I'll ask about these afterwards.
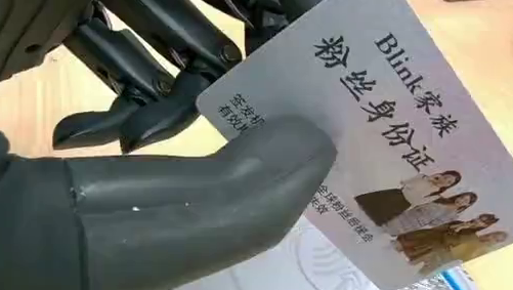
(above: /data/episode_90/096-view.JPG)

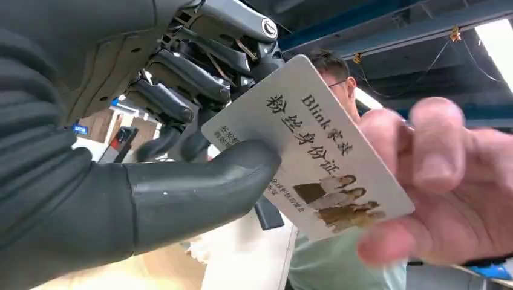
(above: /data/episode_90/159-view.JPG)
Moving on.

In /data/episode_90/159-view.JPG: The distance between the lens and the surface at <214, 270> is 0.508 meters.
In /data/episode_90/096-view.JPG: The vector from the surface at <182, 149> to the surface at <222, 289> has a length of 0.108 meters.
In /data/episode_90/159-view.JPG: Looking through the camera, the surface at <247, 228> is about 0.544 meters away.
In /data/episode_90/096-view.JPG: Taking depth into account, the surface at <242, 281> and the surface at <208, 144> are 0.106 meters apart.
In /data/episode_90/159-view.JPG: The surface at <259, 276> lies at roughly 0.565 meters from the camera.
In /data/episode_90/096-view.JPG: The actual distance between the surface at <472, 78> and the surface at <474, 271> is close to 0.187 meters.
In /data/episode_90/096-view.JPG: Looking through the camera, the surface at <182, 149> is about 0.260 meters away.
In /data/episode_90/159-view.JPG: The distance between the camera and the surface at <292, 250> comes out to 0.614 meters.
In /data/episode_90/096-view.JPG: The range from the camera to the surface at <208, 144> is 0.262 meters.
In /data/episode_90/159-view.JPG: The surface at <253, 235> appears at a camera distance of 0.552 meters.
